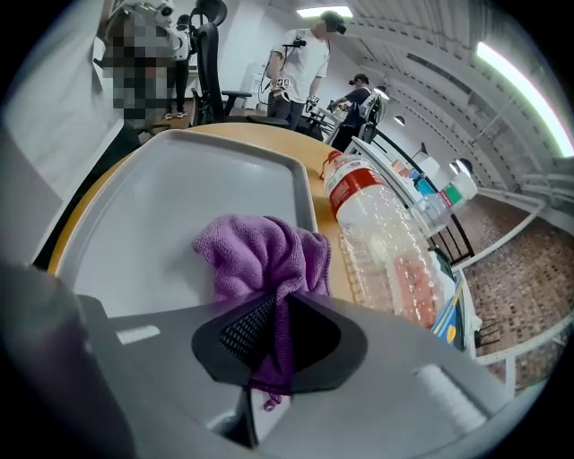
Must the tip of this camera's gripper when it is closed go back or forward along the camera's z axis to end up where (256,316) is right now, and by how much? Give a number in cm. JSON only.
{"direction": "back", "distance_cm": 2.9}

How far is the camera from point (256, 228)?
0.116 meters

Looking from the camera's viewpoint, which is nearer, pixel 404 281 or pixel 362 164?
pixel 404 281

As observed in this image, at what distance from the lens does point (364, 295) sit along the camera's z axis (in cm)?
15.5

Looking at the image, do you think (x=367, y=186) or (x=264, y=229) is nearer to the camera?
(x=264, y=229)

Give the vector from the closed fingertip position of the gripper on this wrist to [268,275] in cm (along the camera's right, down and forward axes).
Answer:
(-0.7, -1.0, 0.5)

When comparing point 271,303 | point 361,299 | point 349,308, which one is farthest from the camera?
point 361,299

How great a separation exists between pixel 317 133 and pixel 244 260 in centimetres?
202.8

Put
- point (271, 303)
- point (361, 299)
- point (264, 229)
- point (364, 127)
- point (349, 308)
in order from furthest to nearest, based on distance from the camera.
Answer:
point (364, 127)
point (361, 299)
point (264, 229)
point (271, 303)
point (349, 308)

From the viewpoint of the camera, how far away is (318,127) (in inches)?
67.13

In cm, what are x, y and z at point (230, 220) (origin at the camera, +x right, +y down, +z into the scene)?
(-4.9, -0.5, 11.4)

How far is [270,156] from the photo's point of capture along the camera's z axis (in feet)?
0.727

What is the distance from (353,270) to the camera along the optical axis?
18.0cm

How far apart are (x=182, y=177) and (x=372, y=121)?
7.271 feet

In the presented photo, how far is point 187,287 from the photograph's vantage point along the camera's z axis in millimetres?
93

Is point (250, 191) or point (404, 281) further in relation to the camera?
point (250, 191)

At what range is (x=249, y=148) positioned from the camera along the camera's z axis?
0.208 metres

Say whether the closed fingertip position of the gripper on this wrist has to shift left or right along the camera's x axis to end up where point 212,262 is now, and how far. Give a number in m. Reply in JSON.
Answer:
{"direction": "left", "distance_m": 0.057}

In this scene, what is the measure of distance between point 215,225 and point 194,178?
0.092 metres

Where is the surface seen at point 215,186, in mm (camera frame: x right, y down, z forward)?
(-88, -49, 156)

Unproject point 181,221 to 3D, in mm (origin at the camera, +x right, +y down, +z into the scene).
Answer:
(-105, -4, 118)

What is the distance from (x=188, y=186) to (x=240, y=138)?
0.201m

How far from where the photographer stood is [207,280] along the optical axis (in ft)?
0.337

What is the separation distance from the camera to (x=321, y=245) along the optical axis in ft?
0.407

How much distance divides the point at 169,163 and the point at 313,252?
22.1 centimetres

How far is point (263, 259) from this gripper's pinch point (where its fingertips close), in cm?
2.8

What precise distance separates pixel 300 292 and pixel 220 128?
37.5 centimetres
